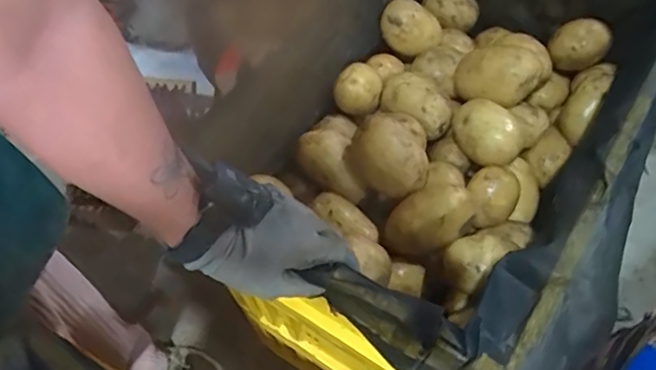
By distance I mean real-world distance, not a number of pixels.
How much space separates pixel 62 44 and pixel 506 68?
51.0cm

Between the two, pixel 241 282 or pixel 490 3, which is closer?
pixel 241 282

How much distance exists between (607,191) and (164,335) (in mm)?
935

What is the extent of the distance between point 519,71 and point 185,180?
1.437ft

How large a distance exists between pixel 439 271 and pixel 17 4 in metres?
0.48

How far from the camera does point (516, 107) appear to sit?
0.69m

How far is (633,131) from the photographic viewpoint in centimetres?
54.4

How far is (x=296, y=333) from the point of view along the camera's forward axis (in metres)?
0.85

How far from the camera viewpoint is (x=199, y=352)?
109.7cm

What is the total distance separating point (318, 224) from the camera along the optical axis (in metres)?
0.52

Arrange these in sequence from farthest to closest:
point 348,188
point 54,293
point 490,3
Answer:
point 490,3
point 54,293
point 348,188

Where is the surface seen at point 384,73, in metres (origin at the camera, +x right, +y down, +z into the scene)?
(0.081, -0.161, 0.780)

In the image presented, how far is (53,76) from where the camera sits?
346 mm

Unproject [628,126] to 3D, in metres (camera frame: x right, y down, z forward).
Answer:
(0.314, -0.062, 0.556)

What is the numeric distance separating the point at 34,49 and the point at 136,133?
3.54 inches

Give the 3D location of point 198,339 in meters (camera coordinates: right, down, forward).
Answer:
(-0.268, 0.318, 1.131)

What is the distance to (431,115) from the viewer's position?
710 mm

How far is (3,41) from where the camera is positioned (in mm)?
310

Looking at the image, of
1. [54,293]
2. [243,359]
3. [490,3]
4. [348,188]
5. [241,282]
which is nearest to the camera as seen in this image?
[241,282]

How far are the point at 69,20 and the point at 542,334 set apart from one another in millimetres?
427

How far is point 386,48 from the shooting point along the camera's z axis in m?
0.83

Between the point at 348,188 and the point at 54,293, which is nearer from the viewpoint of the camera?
the point at 348,188

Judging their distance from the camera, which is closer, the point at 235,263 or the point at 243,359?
the point at 235,263
